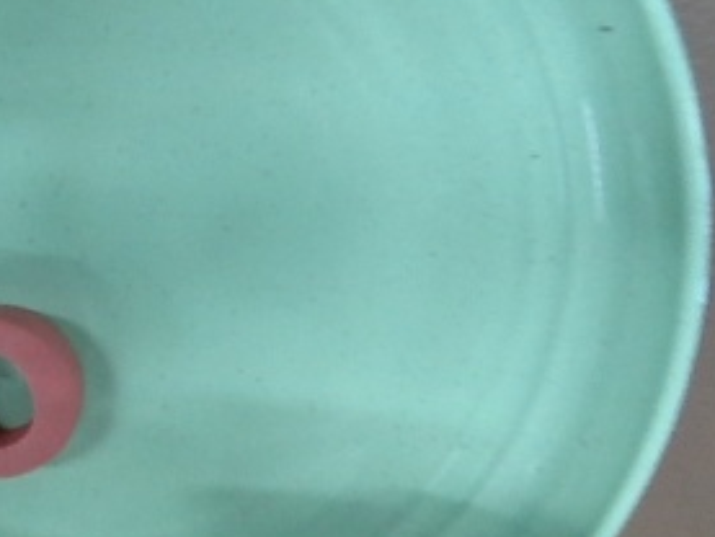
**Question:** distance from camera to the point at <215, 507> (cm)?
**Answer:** Roughly 18.7 centimetres.

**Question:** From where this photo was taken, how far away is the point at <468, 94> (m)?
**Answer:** Estimated at 0.168 metres.

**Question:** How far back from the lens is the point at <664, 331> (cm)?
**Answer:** Looks like 16.0 centimetres.

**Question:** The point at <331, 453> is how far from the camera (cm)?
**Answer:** Roughly 18.6 centimetres.

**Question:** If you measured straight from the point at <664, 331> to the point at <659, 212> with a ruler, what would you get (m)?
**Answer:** Close to 0.018 metres.

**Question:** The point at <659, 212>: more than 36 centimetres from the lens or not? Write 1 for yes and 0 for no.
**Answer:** 0

